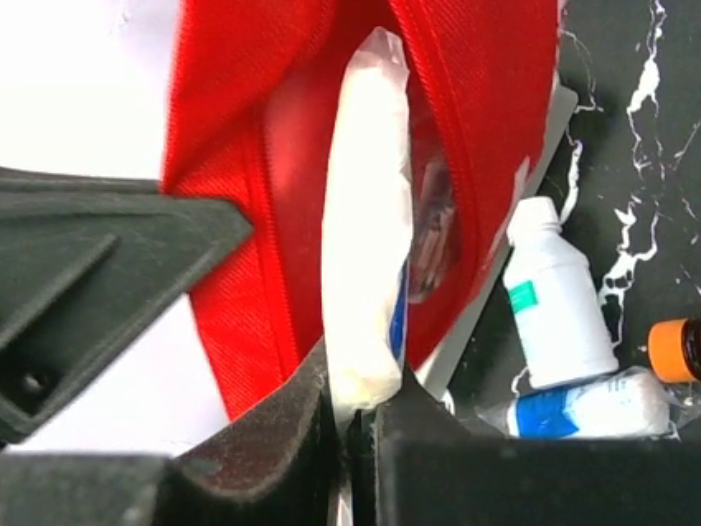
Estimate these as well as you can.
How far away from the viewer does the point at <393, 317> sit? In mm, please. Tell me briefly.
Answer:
111mm, roughly.
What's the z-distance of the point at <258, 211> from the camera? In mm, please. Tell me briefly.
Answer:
Somewhere near 184mm.
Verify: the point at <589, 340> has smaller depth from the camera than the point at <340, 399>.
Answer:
no
